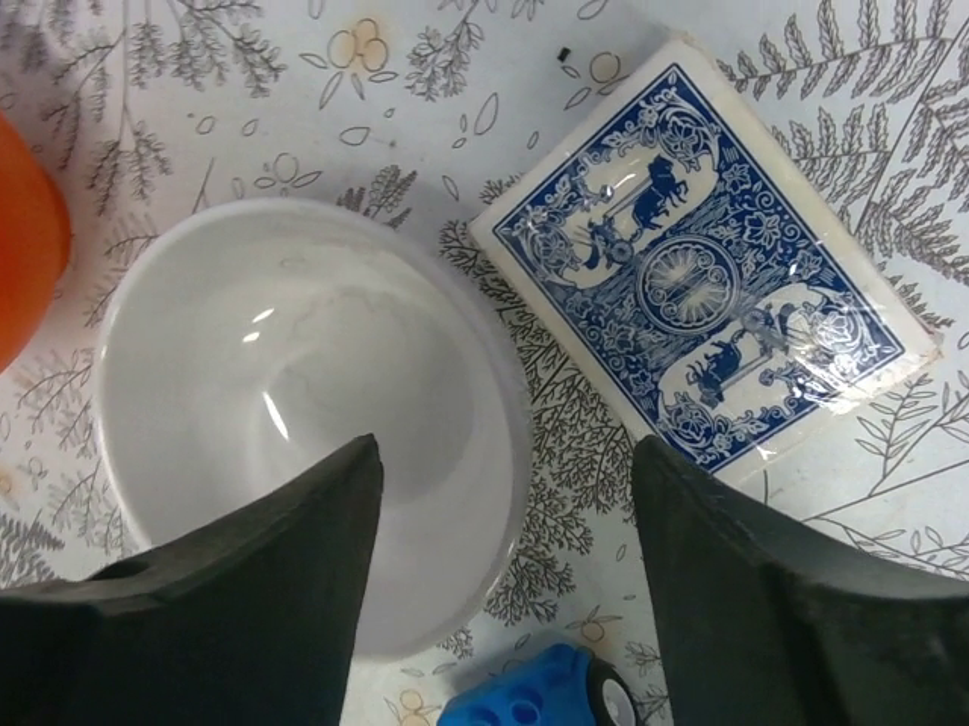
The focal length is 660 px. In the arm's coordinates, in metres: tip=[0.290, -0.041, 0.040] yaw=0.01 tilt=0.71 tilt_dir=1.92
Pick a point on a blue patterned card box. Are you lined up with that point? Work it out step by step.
Blue patterned card box: pixel (701, 283)
Going straight down, the gripper lands at: (543, 408)
Gap right in the picture ≈ 0.040 m
Gap up in the picture ≈ 0.037 m
Picture right, in the arm's axes = (cos(yaw), sin(yaw)) = (cos(0.01), sin(0.01)) = (1.000, 0.010)
Picture up, in the arm's axes = (-sin(yaw), cos(yaw)) = (-0.010, 1.000)
Move = gap right × picture right + gap up × picture up = 0.040 × (1.000, 0.010) + 0.037 × (-0.010, 1.000) = (0.040, 0.037) m
Target = tip + move = (0.290, -0.041) + (0.040, 0.037) = (0.330, -0.004) m
Distance to move = √(0.040² + 0.037²) = 0.054 m
Lined up (within 0.02 m)? 0.054 ≥ 0.02, so no
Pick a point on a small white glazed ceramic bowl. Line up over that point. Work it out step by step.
Small white glazed ceramic bowl: pixel (300, 336)
Going straight down, the gripper lands at: (543, 408)
Gap right in the picture ≈ -0.071 m
Gap up in the picture ≈ 0.019 m
Picture right, in the arm's axes = (cos(yaw), sin(yaw)) = (cos(0.01), sin(0.01)) = (1.000, 0.010)
Picture up, in the arm's axes = (-sin(yaw), cos(yaw)) = (-0.010, 1.000)
Move = gap right × picture right + gap up × picture up = -0.071 × (1.000, 0.010) + 0.019 × (-0.010, 1.000) = (-0.071, 0.018) m
Target = tip + move = (0.290, -0.041) + (-0.071, 0.018) = (0.219, -0.023) m
Distance to move = √((-0.071)² + 0.018²) = 0.073 m
Lined up before moving (within 0.02 m)? 0.073 ≥ 0.02, so no
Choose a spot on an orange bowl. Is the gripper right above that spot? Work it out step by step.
Orange bowl: pixel (5, 197)
Going straight down, the gripper lands at: (543, 408)
Gap right in the picture ≈ -0.131 m
Gap up in the picture ≈ 0.058 m
Picture right, in the arm's axes = (cos(yaw), sin(yaw)) = (cos(0.01), sin(0.01)) = (1.000, 0.010)
Picture up, in the arm's axes = (-sin(yaw), cos(yaw)) = (-0.010, 1.000)
Move = gap right × picture right + gap up × picture up = -0.131 × (1.000, 0.010) + 0.058 × (-0.010, 1.000) = (-0.132, 0.057) m
Target = tip + move = (0.290, -0.041) + (-0.132, 0.057) = (0.158, 0.016) m
Distance to move = √((-0.132)² + 0.057²) = 0.144 m
Lined up (within 0.02 m)? 0.144 ≥ 0.02, so no
